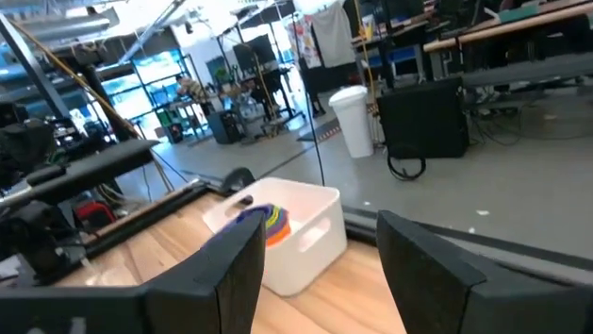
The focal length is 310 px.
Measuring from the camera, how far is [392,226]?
91 millimetres

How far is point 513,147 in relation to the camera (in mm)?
2254

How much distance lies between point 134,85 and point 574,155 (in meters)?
5.429

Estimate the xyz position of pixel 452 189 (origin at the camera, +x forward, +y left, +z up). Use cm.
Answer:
(200.8, -103.0, -14.7)

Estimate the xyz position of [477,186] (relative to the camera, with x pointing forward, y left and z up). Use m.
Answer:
(1.958, -1.170, -0.125)

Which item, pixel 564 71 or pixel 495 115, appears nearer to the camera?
pixel 564 71

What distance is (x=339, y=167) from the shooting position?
2894mm

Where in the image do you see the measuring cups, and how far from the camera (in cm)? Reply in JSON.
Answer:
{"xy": [274, 225], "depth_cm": 41.2}

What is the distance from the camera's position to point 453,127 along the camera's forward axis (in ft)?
7.315

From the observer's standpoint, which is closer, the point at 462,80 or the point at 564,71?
the point at 564,71

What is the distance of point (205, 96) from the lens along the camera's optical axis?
16.007 ft

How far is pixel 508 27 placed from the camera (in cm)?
187.6

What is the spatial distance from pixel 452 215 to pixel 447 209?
0.218 feet

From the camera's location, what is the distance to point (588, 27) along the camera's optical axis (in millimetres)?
1881

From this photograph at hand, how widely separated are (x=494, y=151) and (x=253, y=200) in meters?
2.368

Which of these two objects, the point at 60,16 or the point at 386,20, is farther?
the point at 60,16

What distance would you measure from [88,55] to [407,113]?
202.4 cm

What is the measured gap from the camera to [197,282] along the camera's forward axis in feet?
0.189
